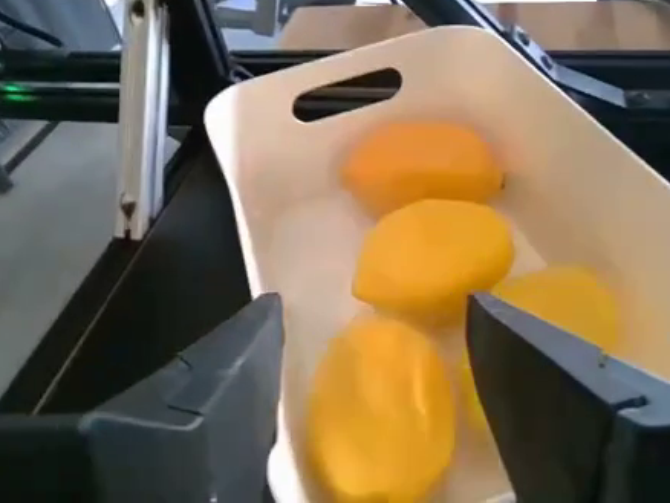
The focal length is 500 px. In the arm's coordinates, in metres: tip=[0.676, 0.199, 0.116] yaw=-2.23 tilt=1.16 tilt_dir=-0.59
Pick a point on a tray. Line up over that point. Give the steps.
Tray: at (634, 228)
Going straight down, the gripper lands at: (403, 437)
Error right in the image ≈ 0.086 m
Error up in the image ≈ 0.058 m
Image right, in the arm's axes = (cos(yaw), sin(yaw)) = (cos(-2.23), sin(-2.23)) = (-0.612, -0.790)
Image up, in the arm's axes = (-sin(yaw), cos(yaw)) = (0.790, -0.612)
Move = error right · image right + error up · image up = 0.086 · (-0.612, -0.790) + 0.058 · (0.790, -0.612) = (-0.007, -0.103) m
New position = tip + move = (0.676, 0.199) + (-0.007, -0.103) = (0.669, 0.096) m
Distance to move = √((-0.007)² + (-0.103)²) = 0.103 m
Lined up already (within 0.02 m)? 0.103 ≥ 0.02, so no
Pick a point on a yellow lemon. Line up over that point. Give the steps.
Yellow lemon: at (383, 393)
Going straight down, the gripper lands at: (403, 437)
Error right in the image ≈ -0.005 m
Error up in the image ≈ 0.014 m
Image right, in the arm's axes = (cos(yaw), sin(yaw)) = (cos(-2.23), sin(-2.23)) = (-0.612, -0.790)
Image up, in the arm's axes = (-sin(yaw), cos(yaw)) = (0.790, -0.612)
Move = error right · image right + error up · image up = -0.005 · (-0.612, -0.790) + 0.014 · (0.790, -0.612) = (0.014, -0.005) m
New position = tip + move = (0.676, 0.199) + (0.014, -0.005) = (0.690, 0.194) m
Distance to move = √(0.014² + (-0.005)²) = 0.015 m
Lined up already (within 0.02 m)? 0.015 < 0.02, so yes
